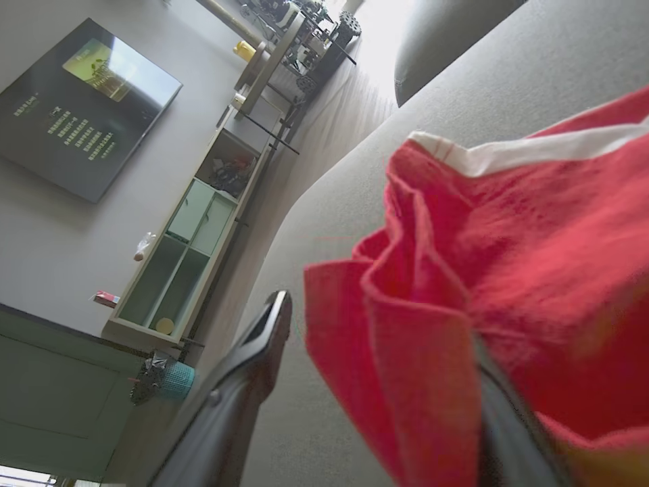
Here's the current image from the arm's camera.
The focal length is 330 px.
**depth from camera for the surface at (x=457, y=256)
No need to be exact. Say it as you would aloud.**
fourteen centimetres

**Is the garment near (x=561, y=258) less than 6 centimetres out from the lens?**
no

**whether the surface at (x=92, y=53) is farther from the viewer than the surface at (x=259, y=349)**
yes

